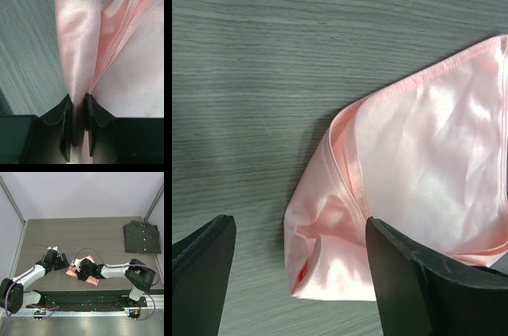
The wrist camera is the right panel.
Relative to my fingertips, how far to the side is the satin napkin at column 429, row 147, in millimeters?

100 mm right.

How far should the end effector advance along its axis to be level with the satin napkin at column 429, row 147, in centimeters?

Something like 9.1 cm.

